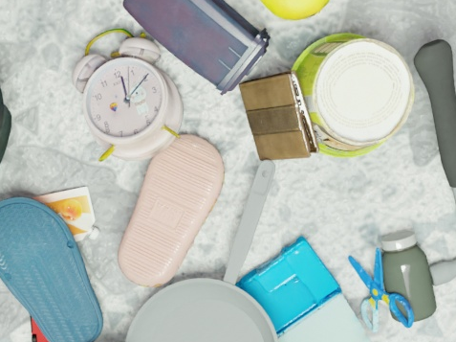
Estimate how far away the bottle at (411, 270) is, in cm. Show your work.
Endpoints: (398, 230), (416, 321)
Actual size ≈ 11.7 cm
Size in the image = √((416 - 398)² + (321 - 230)²) = 93 px
Focal length ≈ 880 px
Distance = focal length · actual size / size in the image = 880 · 11.7 / 93 = 110.7 cm
